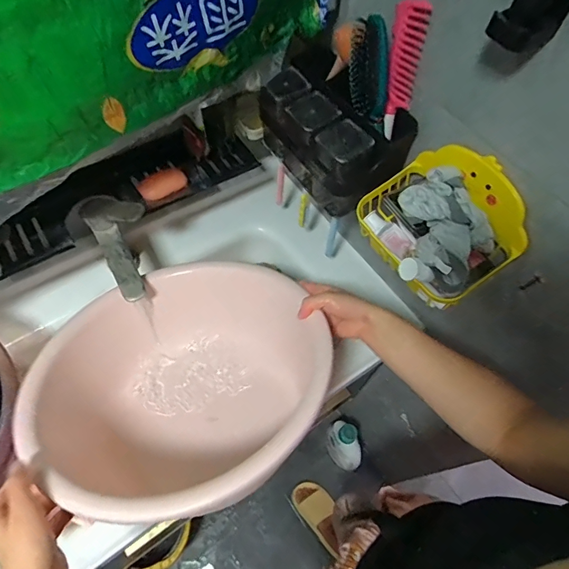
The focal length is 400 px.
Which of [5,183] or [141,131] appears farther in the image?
[141,131]

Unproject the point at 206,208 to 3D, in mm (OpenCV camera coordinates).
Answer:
(-165, -161, 851)

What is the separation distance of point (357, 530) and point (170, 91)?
2.011ft

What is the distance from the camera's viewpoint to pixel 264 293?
24.58 inches

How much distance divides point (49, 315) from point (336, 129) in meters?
0.585

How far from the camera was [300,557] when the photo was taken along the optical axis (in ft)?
4.019

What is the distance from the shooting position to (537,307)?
0.527 meters

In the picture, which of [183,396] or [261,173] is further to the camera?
[261,173]

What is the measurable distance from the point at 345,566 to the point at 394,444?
0.777 meters

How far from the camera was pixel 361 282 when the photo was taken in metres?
0.810

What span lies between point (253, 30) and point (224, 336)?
1.511 ft

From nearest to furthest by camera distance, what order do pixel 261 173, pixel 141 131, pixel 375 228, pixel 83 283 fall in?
1. pixel 141 131
2. pixel 375 228
3. pixel 83 283
4. pixel 261 173

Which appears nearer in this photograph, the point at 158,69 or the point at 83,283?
the point at 158,69

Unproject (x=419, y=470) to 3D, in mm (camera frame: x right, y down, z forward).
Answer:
(403, 552, 1200)

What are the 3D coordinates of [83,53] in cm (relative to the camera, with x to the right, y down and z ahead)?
(-19.5, -22.4, 39.0)

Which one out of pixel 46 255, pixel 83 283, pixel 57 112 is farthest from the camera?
pixel 83 283

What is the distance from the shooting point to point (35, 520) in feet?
1.212

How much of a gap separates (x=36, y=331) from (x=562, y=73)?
32.46 inches

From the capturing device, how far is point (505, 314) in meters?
0.577

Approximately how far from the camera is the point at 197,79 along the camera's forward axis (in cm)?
48.9

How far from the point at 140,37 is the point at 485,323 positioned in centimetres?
58.8

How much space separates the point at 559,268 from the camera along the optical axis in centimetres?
47.4

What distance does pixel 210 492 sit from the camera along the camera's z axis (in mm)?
417
